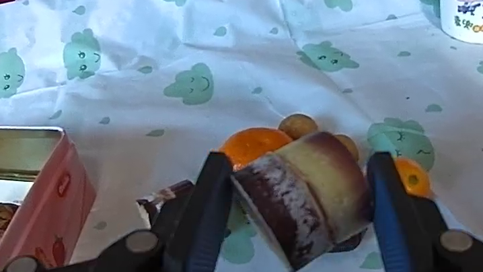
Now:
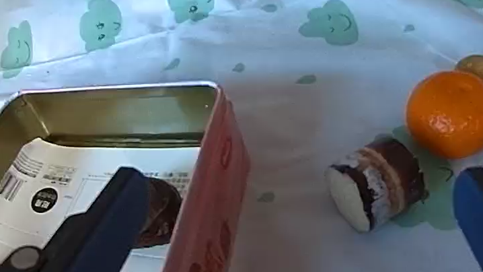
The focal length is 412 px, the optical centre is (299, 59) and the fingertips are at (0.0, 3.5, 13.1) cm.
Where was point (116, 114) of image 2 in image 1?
[3, 152]
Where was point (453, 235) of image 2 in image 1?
[240, 268]
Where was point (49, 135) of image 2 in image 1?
out of view
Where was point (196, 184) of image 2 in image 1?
[28, 205]
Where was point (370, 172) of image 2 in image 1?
[162, 206]
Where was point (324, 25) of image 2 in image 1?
[186, 86]
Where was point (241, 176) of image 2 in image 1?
[81, 205]
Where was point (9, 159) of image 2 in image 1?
out of view
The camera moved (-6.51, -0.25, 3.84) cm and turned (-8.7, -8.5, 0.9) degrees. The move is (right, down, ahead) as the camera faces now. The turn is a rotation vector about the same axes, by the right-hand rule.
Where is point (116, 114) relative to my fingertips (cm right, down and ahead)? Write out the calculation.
Match in image 1: (3, 152)
Lens distortion: too large to triangulate
Depth ≈ 21.7 cm
Right of the camera ≈ -10.4 cm
Down from the camera ≈ 3.1 cm
Offset = (right, down, depth) − fingertips = (-10.4, 3.1, 21.7) − (0.0, 3.5, 13.1) = (-10.4, -0.4, 8.6) cm
Between the fingers? no
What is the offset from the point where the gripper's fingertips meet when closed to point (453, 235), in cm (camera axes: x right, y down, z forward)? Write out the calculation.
Match in image 1: (240, 268)
Lens distortion: too large to triangulate
Depth ≈ 15.7 cm
Right of the camera ≈ 6.6 cm
Down from the camera ≈ 7.6 cm
Offset = (right, down, depth) − fingertips = (6.6, 7.6, 15.7) − (0.0, 3.5, 13.1) = (6.6, 4.1, 2.6) cm
Between the fingers? no
